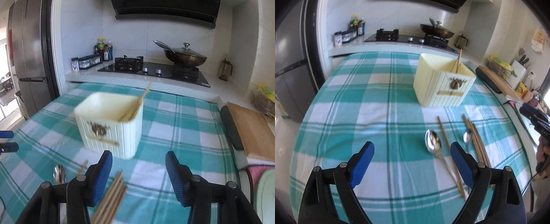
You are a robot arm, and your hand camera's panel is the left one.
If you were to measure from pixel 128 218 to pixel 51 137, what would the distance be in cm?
36.4

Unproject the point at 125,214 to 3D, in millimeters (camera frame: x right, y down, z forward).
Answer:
(-25, 210, 200)

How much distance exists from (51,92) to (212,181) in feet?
3.728

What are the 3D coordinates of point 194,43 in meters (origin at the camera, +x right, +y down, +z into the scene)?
(0.503, -0.618, 0.949)

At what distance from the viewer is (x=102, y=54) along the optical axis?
44.09 inches

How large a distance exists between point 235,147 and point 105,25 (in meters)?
1.416

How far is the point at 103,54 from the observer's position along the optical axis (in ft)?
3.682

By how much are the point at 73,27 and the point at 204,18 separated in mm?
1033

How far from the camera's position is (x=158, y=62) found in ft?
3.718

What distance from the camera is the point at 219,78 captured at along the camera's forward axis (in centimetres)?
89.9

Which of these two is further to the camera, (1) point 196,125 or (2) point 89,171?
(1) point 196,125

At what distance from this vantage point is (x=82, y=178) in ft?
0.225

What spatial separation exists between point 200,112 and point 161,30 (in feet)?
2.849

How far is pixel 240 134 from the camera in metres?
0.306

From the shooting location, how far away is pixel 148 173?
0.293 meters

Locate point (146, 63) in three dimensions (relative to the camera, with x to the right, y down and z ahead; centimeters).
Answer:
(7.9, -41.3, 104.5)

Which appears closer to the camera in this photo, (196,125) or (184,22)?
(196,125)

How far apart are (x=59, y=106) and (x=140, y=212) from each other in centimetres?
57.6

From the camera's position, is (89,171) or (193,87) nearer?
(89,171)

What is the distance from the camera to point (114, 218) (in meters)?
0.189

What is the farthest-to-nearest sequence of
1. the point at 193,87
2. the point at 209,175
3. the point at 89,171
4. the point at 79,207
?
the point at 193,87, the point at 209,175, the point at 89,171, the point at 79,207

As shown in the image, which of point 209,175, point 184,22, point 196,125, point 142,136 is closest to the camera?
point 209,175

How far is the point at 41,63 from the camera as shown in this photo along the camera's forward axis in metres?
0.763
